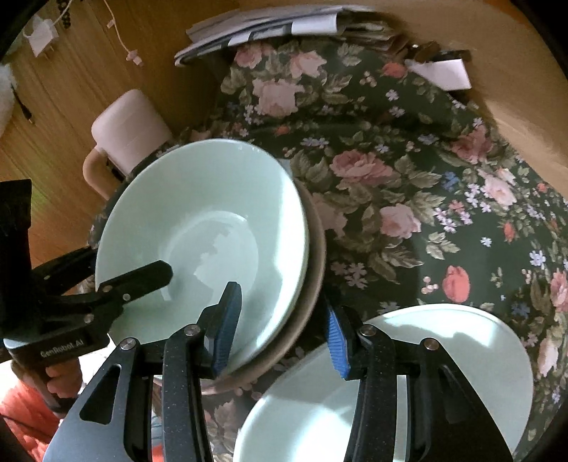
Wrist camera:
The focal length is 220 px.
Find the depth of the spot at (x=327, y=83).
6.7 inches
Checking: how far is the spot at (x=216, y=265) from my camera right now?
5.8 inches
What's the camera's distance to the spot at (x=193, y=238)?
6.2 inches
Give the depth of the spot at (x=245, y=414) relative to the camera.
4.3 inches
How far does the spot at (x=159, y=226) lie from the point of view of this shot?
6.0 inches
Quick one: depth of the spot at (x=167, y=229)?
6.2 inches
